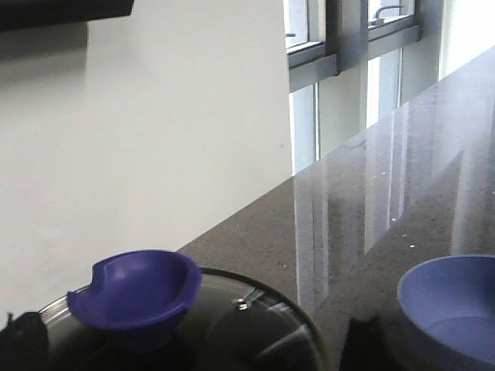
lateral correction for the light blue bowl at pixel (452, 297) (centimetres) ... right: 23
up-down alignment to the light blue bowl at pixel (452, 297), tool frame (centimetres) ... down: 15
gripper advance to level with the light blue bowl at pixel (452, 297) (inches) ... 11
